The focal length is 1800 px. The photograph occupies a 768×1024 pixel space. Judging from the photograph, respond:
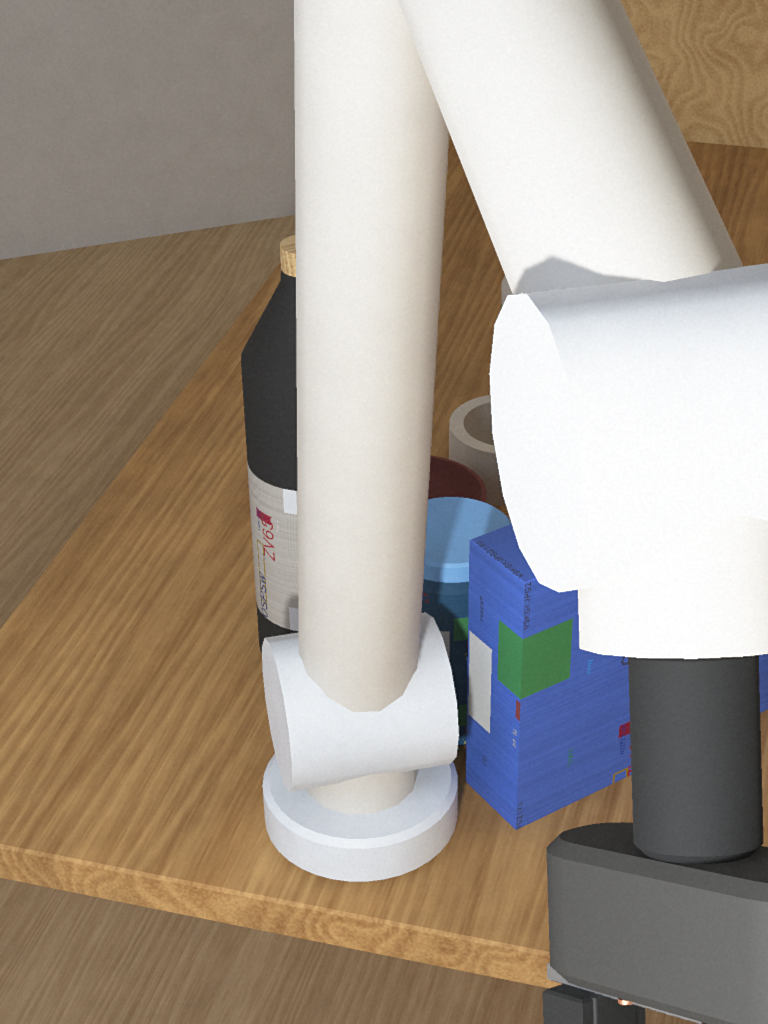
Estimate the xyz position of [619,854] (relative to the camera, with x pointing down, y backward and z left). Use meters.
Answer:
(0.108, -0.571, -0.075)

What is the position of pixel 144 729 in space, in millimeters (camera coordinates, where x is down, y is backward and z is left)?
(147, -1221, 162)

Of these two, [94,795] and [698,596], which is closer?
[698,596]

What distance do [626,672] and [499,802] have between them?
0.12 m

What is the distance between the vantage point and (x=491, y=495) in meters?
1.45

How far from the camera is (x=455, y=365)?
1.65 meters

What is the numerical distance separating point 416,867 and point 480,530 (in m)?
0.21

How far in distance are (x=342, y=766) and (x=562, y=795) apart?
0.16 m

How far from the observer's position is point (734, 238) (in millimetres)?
1870

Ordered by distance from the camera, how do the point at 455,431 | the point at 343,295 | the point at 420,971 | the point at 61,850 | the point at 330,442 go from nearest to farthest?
the point at 343,295
the point at 330,442
the point at 61,850
the point at 455,431
the point at 420,971

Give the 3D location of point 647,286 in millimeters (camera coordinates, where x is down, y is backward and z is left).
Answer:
(-68, -542, -79)

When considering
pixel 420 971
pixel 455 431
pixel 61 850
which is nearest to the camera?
pixel 61 850

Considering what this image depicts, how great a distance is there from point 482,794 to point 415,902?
10.1 cm

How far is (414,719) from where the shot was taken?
105.5 cm

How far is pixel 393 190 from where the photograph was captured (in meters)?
0.81

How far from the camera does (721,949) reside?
53.6cm

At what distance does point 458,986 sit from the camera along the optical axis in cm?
212.3

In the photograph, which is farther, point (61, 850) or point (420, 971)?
point (420, 971)

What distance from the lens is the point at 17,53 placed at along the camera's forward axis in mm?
3616

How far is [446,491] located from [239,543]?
169 millimetres

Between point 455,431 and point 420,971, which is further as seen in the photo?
point 420,971

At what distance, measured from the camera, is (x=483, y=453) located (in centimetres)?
142.8

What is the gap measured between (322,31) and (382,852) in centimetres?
51.6
